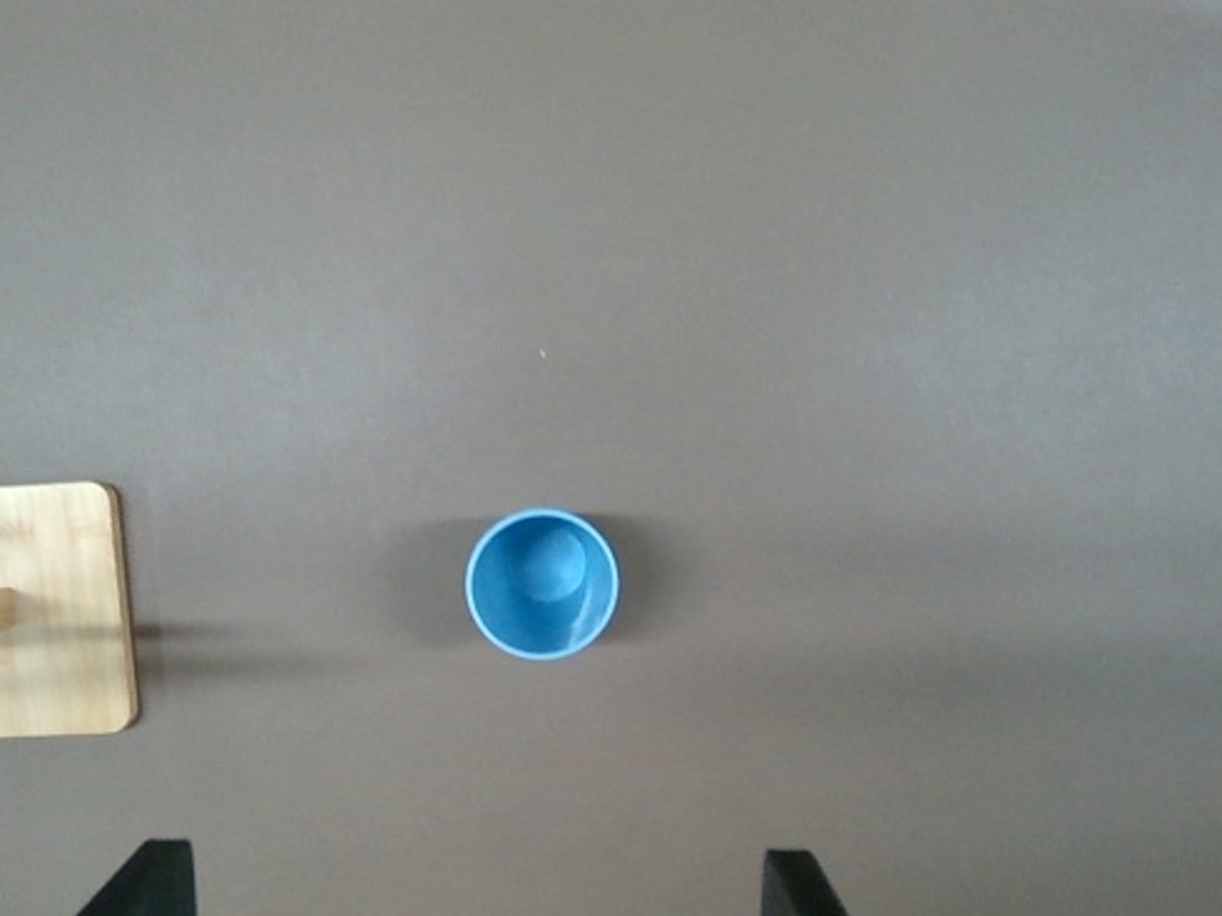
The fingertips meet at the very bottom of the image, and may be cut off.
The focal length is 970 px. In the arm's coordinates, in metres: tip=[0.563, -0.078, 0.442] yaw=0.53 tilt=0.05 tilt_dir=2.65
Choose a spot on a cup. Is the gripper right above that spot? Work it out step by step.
Cup: at (543, 588)
Going straight down, the gripper lands at: (543, 611)
Gap right in the picture ≈ 0.000 m
Gap up in the picture ≈ 0.012 m
Picture right, in the arm's axes = (cos(yaw), sin(yaw)) = (cos(0.53), sin(0.53)) = (0.863, 0.506)
Picture up, in the arm's axes = (-sin(yaw), cos(yaw)) = (-0.506, 0.863)
Move = gap right × picture right + gap up × picture up = 0.000 × (0.863, 0.506) + 0.012 × (-0.506, 0.863) = (-0.006, 0.010) m
New position = tip + move = (0.563, -0.078) + (-0.006, 0.010) = (0.557, -0.068) m
Distance to move = √((-0.006)² + 0.010²) = 0.012 m
Lined up (within 0.02 m)? 0.012 < 0.02, so yes
